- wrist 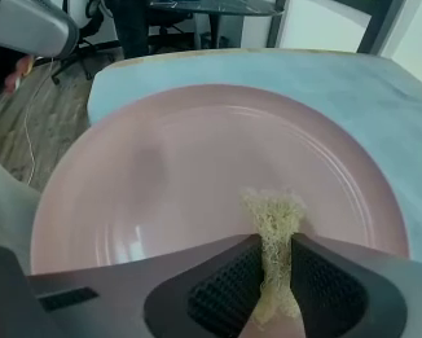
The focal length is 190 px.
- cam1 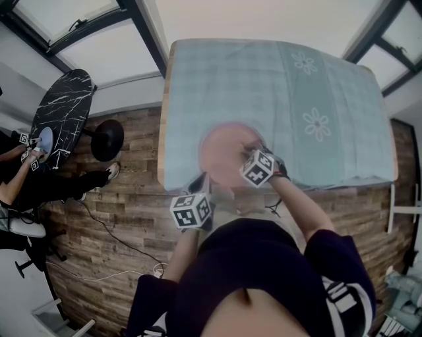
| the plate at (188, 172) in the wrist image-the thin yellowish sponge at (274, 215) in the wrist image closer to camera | The thin yellowish sponge |
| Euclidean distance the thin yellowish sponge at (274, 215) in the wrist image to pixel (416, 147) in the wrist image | 273 millimetres |
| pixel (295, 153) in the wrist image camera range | 177 millimetres |
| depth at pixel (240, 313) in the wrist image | 73 millimetres |
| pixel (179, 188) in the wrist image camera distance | 170 millimetres |
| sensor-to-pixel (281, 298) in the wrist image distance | 87 millimetres |
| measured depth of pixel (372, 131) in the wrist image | 198 millimetres |
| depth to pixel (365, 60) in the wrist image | 354 millimetres |
